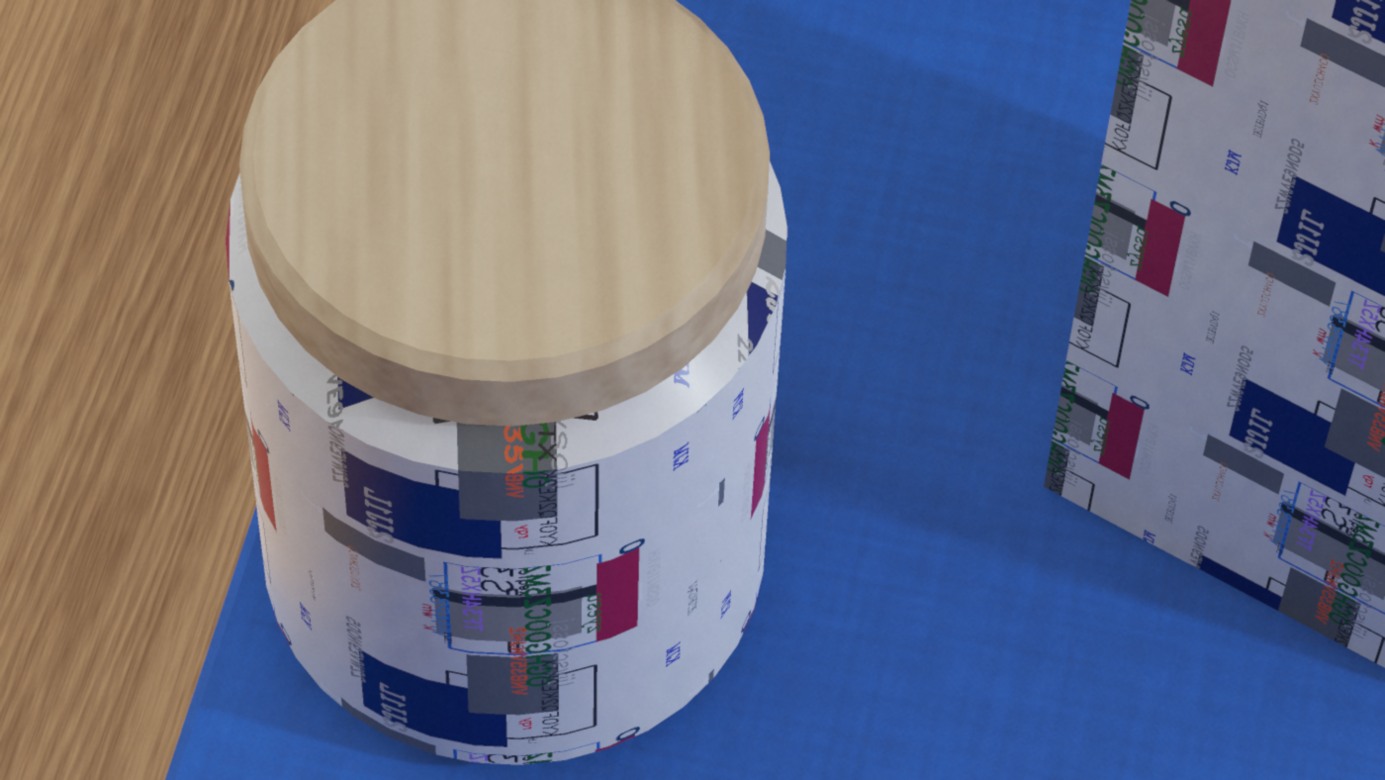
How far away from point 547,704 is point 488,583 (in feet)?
0.122

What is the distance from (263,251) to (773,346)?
0.075m

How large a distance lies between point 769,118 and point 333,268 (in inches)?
6.56

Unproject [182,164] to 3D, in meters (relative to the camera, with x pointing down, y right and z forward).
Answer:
(-0.085, -0.193, 1.600)

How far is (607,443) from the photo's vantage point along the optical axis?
1.879ft

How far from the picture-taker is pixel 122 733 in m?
1.469

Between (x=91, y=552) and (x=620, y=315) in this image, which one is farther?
(x=91, y=552)

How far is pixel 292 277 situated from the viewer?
56.4 cm

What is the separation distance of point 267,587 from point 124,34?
1.001 m

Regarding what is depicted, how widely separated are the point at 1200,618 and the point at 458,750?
12.0 centimetres

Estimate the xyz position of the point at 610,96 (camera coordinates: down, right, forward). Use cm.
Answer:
(-4.0, -1.1, 58.1)

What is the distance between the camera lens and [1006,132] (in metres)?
0.716

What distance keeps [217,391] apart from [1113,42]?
0.856 m

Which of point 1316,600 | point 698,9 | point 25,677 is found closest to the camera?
point 1316,600

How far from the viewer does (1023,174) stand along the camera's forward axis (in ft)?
2.335

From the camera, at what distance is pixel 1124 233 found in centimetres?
61.3

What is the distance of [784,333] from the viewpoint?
2.275ft

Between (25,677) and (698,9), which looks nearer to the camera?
(698,9)

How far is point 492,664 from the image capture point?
617 millimetres

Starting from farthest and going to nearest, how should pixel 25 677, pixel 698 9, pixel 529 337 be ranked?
pixel 25 677, pixel 698 9, pixel 529 337

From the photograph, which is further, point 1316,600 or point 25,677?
point 25,677

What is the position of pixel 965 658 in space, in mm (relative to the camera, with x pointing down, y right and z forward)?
(42, 43, 661)

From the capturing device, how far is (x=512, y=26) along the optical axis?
58.7 cm
